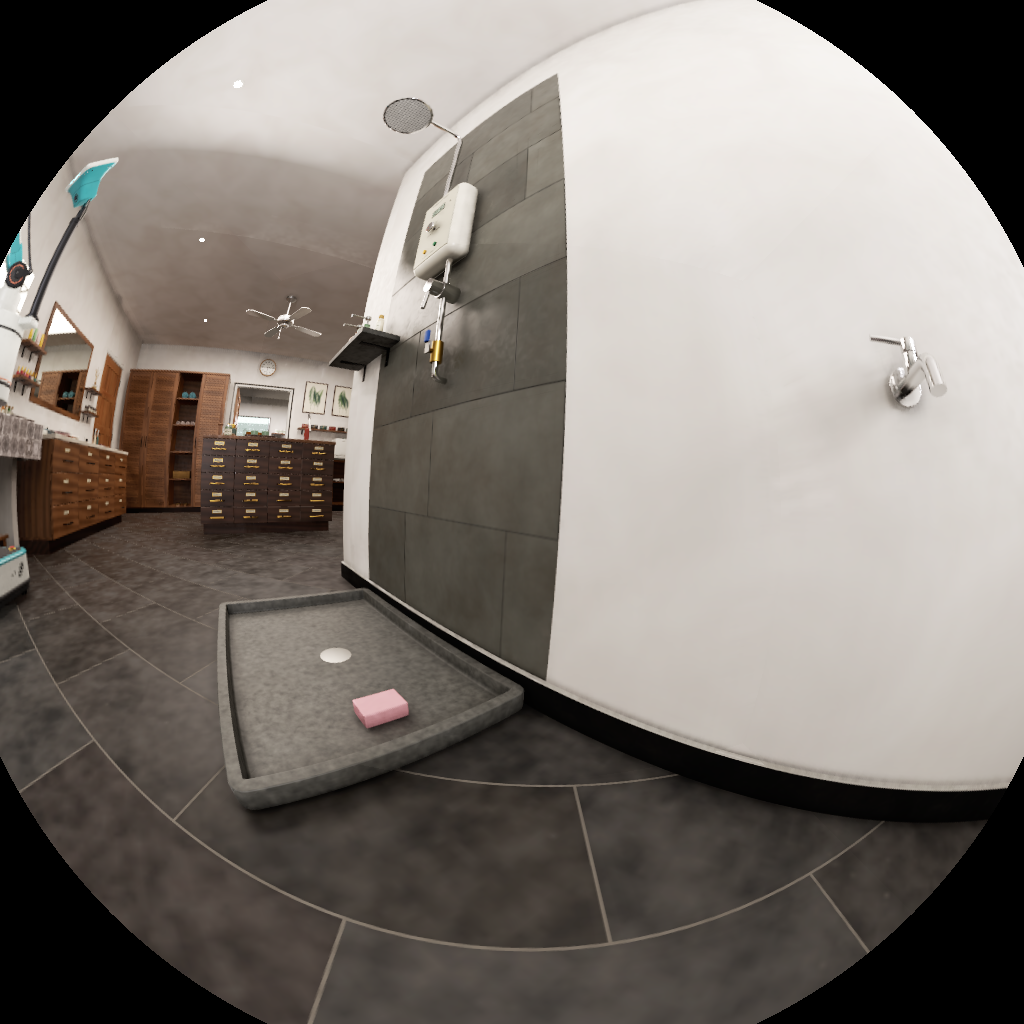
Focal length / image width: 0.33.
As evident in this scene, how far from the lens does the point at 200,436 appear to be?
3.364m

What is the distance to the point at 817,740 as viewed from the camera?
0.931ft

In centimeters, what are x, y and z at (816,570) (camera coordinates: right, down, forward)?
(41.3, 7.9, 32.9)

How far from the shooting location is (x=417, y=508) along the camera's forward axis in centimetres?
101.6

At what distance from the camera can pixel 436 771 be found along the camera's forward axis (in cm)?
45.9

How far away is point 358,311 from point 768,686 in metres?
4.686

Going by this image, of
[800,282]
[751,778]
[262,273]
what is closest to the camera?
[800,282]

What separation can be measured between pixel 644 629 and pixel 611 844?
357 mm

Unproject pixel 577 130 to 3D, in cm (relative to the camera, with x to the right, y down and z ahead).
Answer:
(19.1, -111.0, 52.9)

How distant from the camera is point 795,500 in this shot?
1.161 feet

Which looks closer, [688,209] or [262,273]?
[688,209]

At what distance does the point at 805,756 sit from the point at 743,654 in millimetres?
229

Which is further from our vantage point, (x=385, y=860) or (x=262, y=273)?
(x=262, y=273)

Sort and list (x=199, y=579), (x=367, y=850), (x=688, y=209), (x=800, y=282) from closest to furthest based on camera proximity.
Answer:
(x=367, y=850) → (x=800, y=282) → (x=688, y=209) → (x=199, y=579)

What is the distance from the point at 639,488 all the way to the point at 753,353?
0.948ft

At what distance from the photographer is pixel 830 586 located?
0.312 metres

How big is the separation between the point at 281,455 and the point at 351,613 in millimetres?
2258

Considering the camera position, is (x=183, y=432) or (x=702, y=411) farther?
(x=183, y=432)

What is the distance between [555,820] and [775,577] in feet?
1.570

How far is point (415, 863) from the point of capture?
0.862 ft

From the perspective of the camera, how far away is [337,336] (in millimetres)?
4067

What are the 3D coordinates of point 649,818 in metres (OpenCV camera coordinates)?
(0.211, 0.471, 0.344)

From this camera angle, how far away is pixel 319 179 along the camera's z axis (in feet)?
4.173
